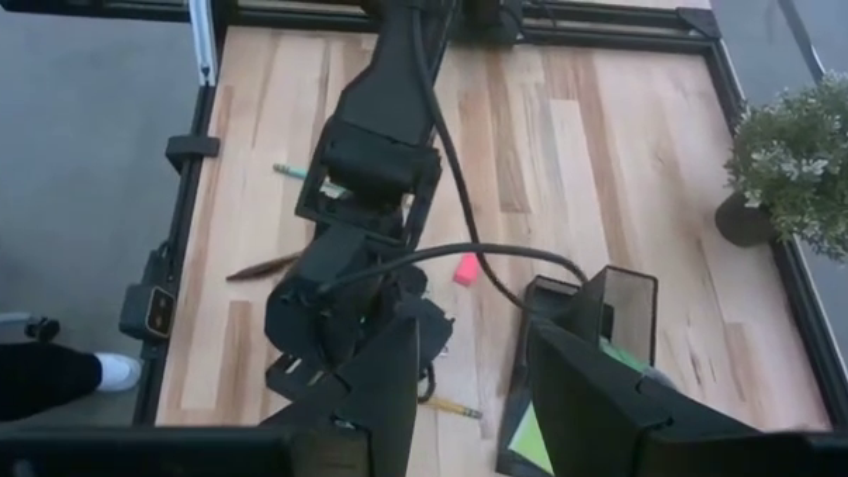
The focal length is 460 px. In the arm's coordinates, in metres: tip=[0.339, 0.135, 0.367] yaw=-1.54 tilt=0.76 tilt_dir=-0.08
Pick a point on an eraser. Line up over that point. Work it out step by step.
Eraser: pixel (467, 269)
Spot straight below the gripper: (400, 419)
Gap right in the image ≈ 0.073 m
Gap up in the image ≈ 0.165 m
Image right, in the arm's axes = (cos(yaw), sin(yaw)) = (cos(-1.54), sin(-1.54)) = (0.031, -1.000)
Image up, in the arm's axes = (-sin(yaw), cos(yaw)) = (1.000, 0.031)
Move = gap right × image right + gap up × image up = 0.073 × (0.031, -1.000) + 0.165 × (1.000, 0.031) = (0.167, -0.068) m
Target = tip + move = (0.339, 0.135) + (0.167, -0.068) = (0.506, 0.067) m
Length of the move = √(0.167² + (-0.068)²) = 0.180 m
Lined up already (within 0.02 m)? 0.180 ≥ 0.02, so no
